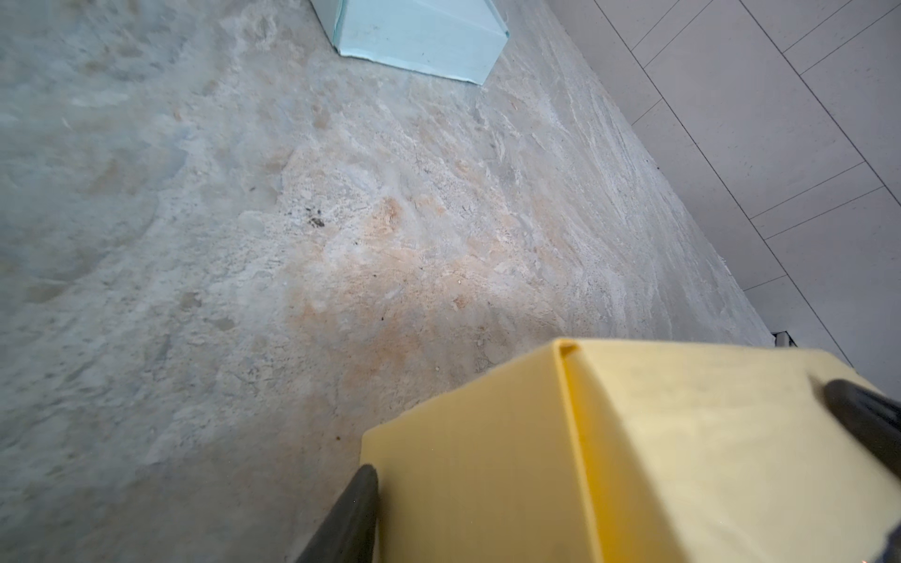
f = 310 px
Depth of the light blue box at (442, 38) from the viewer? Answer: 237 millimetres
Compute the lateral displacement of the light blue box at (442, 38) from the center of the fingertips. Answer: 9 millimetres right
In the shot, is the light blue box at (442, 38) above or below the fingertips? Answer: above
